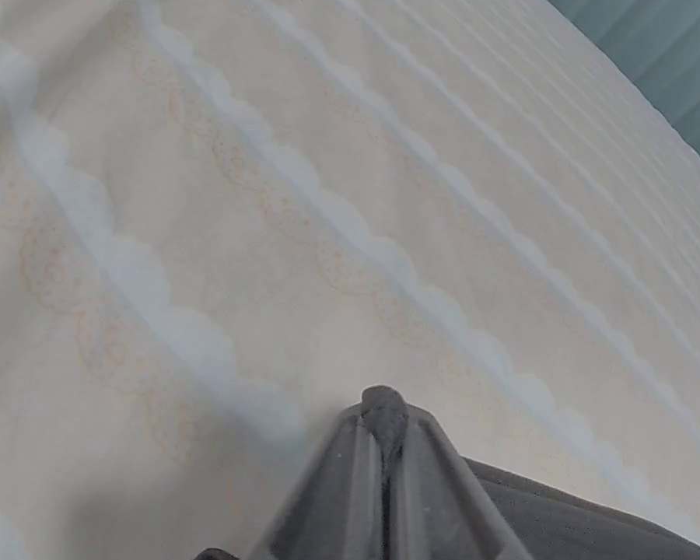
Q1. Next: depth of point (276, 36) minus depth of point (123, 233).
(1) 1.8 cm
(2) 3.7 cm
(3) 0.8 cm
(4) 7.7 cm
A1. 4

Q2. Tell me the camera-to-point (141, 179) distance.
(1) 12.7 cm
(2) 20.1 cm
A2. 1

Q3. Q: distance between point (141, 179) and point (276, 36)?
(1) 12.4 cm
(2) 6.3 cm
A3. 1

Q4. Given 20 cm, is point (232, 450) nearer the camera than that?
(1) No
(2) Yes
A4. 2

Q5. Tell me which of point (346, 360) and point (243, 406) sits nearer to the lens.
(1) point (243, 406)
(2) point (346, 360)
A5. 1

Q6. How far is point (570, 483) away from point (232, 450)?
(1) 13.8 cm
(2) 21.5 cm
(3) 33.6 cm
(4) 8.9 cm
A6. 1

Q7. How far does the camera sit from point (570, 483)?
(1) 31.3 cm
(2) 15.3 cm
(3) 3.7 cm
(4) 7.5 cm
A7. 2

